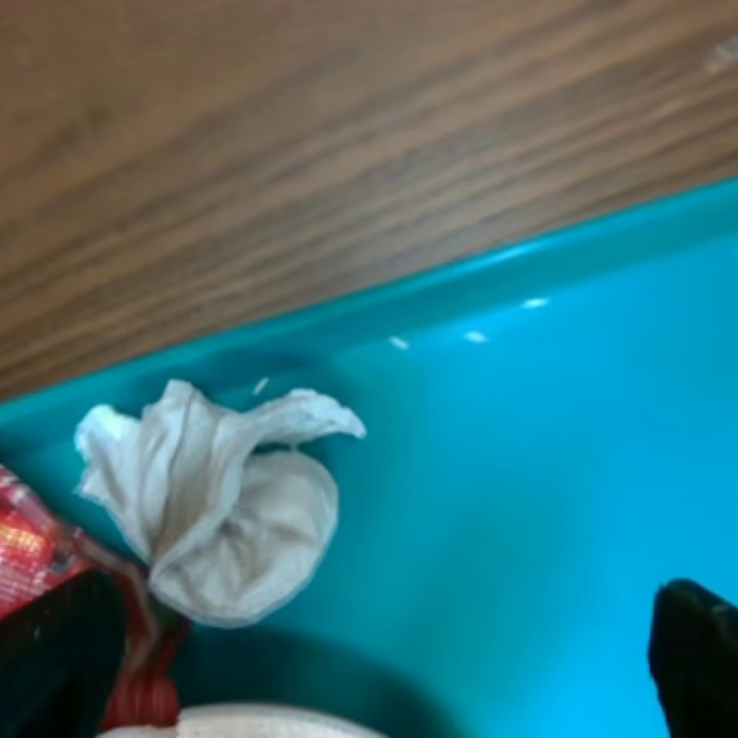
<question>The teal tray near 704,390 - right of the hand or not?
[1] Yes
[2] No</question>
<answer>1</answer>
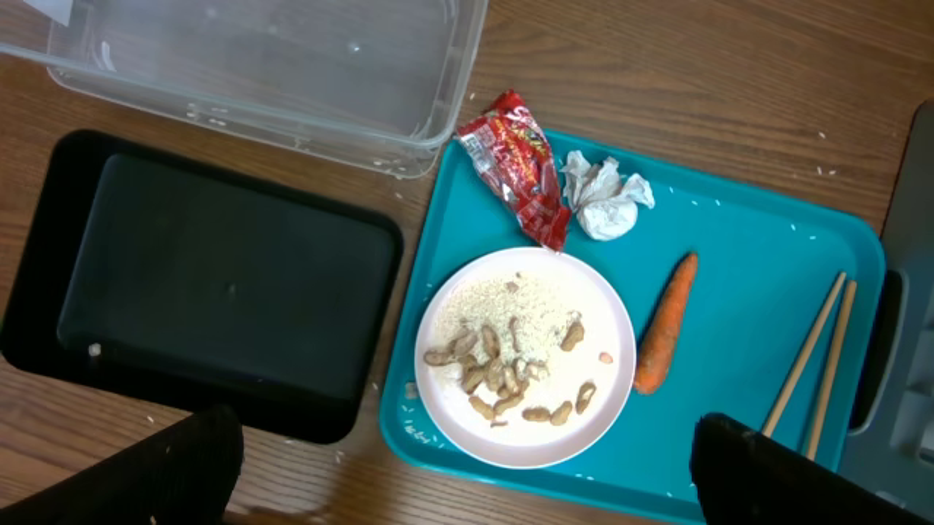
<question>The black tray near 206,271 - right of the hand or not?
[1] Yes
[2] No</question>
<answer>2</answer>
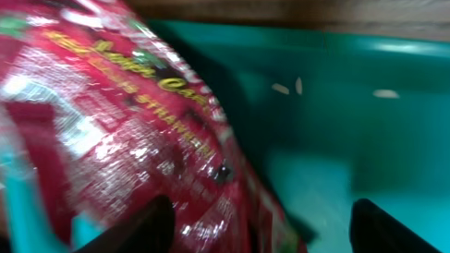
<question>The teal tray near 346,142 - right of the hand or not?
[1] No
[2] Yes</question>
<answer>2</answer>
